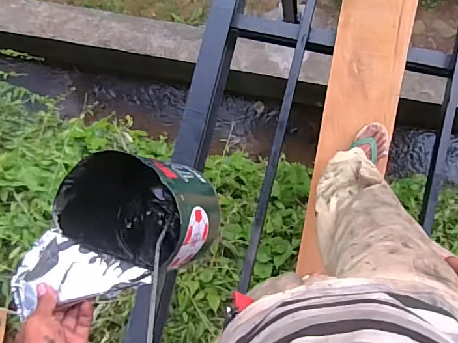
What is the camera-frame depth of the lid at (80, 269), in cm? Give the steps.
Edges: (13, 306), (150, 271)
Actual size parallel to the image plane: about 18.8 cm
Size in pixels = sqrt((150 - 13)^2 + (306 - 271)^2) = 141 px
Focal length: about 430 px
Depth = focal length * actual size / size in pixels = 430 * 18.8 / 141 = 57.3 cm
